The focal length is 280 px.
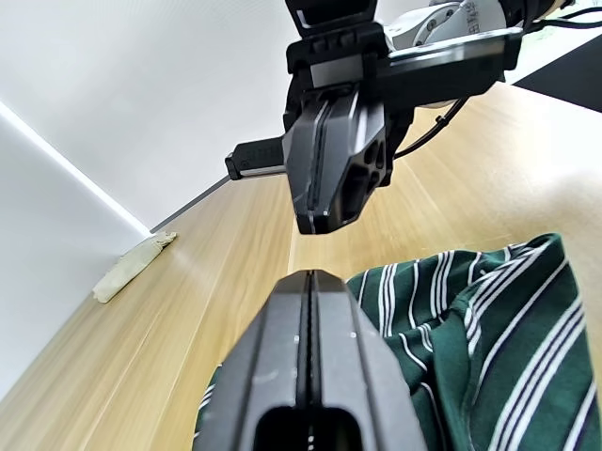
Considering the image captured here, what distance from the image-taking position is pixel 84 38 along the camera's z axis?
662 millimetres

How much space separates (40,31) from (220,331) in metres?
0.872

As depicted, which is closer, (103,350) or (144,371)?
(144,371)

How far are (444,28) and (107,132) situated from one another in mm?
879

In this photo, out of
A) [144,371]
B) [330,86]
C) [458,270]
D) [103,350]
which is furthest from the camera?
[103,350]

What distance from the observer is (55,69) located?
697 millimetres

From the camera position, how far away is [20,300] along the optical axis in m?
0.653

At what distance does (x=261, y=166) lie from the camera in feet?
0.534

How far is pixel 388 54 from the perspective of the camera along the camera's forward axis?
12.1 centimetres

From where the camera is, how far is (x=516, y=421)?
11.8cm

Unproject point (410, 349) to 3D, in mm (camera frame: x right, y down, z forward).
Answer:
(58, 59, 159)

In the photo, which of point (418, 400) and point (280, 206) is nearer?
point (418, 400)

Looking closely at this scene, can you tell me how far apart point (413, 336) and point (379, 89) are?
0.425 ft

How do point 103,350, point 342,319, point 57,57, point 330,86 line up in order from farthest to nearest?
point 57,57 > point 103,350 > point 330,86 > point 342,319

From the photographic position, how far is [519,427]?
0.381 feet

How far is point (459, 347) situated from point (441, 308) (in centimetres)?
2.8

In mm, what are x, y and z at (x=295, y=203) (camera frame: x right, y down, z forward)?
(-3, -13, 90)

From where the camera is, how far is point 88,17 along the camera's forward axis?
0.639 metres

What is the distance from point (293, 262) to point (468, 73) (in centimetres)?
23.8

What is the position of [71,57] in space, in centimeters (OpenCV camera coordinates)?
(-57.2, -45.6, 68.4)

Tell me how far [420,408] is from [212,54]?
2.702 ft

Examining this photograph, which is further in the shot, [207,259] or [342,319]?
[207,259]

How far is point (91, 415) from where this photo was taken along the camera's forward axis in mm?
333
